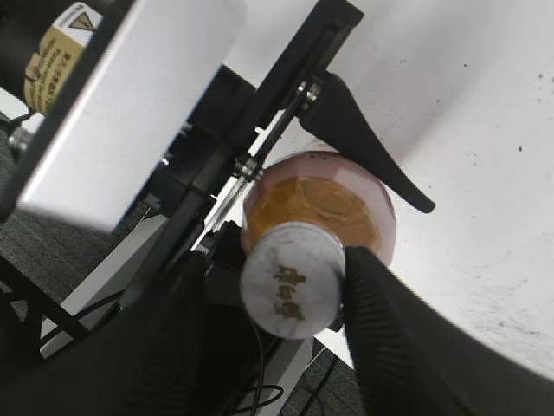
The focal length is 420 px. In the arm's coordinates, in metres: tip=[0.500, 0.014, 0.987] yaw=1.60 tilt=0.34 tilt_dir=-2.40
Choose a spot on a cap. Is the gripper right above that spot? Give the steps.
Cap: at (292, 290)
Going straight down, the gripper lands at: (274, 280)
Gap right in the picture ≈ 0.005 m
Gap up in the picture ≈ -0.002 m
Picture right, in the arm's axes = (cos(yaw), sin(yaw)) = (cos(1.60), sin(1.60)) = (-0.029, 1.000)
Picture up, in the arm's axes = (-sin(yaw), cos(yaw)) = (-1.000, -0.029)
Move = gap right · picture right + gap up · picture up = 0.005 · (-0.029, 1.000) + (-0.002) · (-1.000, -0.029) = (0.002, 0.005) m
Target = tip + move = (0.500, 0.014) + (0.002, 0.005) = (0.502, 0.019) m
Length of the move = √(0.002² + 0.005²) = 0.005 m
Lined up (within 0.02 m)? 0.005 < 0.02, so yes
